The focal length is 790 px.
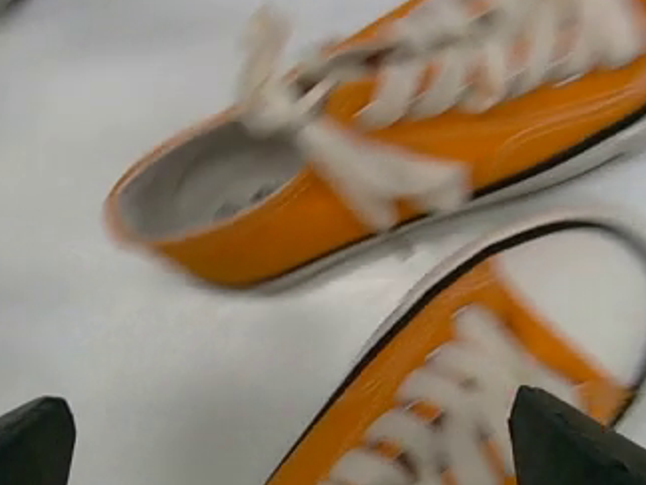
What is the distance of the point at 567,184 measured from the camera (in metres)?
0.299

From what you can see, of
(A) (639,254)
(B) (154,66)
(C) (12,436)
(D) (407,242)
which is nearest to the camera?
(C) (12,436)

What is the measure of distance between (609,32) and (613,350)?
11.1cm

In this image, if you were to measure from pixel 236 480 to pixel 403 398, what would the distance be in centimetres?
10.4

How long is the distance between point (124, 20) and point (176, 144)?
116 mm

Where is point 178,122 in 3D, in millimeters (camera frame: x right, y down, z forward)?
(-64, -53, 356)

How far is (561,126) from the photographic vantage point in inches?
10.63

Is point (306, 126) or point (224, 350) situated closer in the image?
point (306, 126)

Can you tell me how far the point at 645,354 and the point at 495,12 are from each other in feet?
0.428

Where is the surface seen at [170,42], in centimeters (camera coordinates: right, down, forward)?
(-6.9, -8.9, 36.2)

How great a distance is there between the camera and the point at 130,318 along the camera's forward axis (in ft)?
1.156

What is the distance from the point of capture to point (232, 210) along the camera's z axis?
1.056 feet

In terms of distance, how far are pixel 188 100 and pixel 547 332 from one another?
18.9cm

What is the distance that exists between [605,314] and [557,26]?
0.104 m

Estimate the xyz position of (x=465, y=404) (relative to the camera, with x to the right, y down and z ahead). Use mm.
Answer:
(46, 53, 254)

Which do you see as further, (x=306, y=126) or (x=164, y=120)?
(x=164, y=120)

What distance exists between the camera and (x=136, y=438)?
0.344 meters

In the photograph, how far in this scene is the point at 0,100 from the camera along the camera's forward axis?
38.9 centimetres

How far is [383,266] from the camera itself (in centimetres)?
31.9

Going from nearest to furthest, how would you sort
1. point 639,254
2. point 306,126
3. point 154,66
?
point 306,126, point 639,254, point 154,66

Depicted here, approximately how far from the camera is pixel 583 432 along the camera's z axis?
0.379ft

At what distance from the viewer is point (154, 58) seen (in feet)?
1.194

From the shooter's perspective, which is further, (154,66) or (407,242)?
(154,66)
